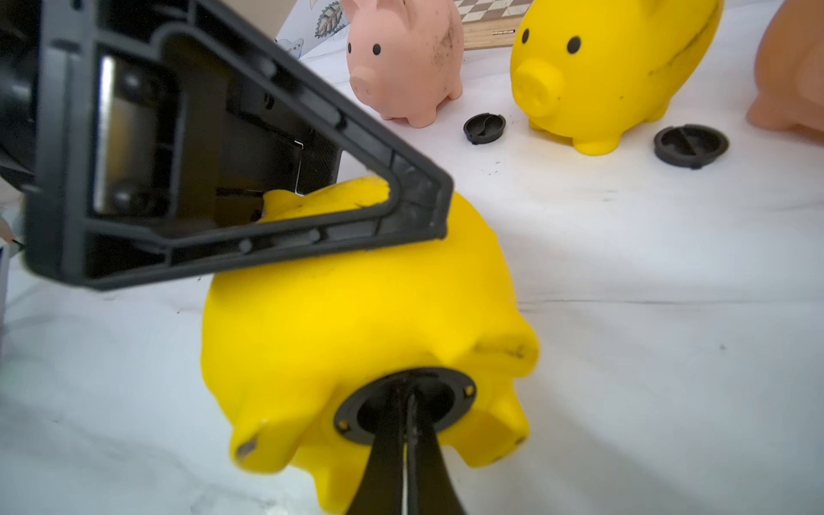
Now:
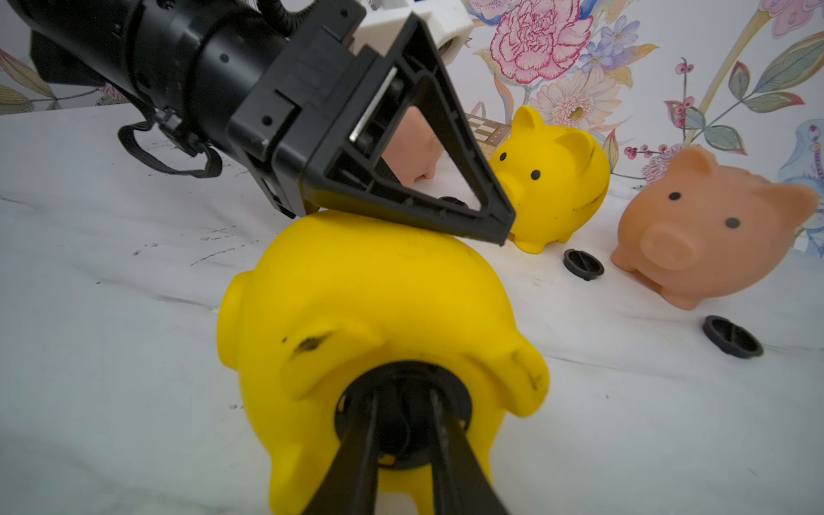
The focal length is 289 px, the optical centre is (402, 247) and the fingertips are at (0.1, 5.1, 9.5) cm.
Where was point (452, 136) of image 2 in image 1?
[282, 104]
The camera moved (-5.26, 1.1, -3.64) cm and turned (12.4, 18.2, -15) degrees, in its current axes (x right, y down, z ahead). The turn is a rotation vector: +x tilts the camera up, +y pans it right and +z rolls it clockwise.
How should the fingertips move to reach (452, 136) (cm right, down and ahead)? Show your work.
Same point in image 1: (282, 104)
Lens distortion: small
Corrected for the turn = (282, 104) rotated by (-12.4, -18.2, 15) degrees = (215, 118)
Shift in x = 215 - 452 = -237 px
Pixels from centre = 215 - 402 = -187 px
Depth = (focal length * move right - pixels from centre * move ahead) / shift = (289 * (-5.26) - (-187) * (-3.64)) / (-237) = (-1520.14 - 680.68) / (-237) = -2200.82 / (-237) = 9.3 cm
Right of the camera: about 1.6 cm
Down from the camera: about -3.3 cm
From the fingertips = (right, down, depth) - fingertips = (1.6, -3.3, 9.3) - (0.1, 5.1, 9.5) = (1.5, -8.4, -0.2) cm
Between the fingers? no
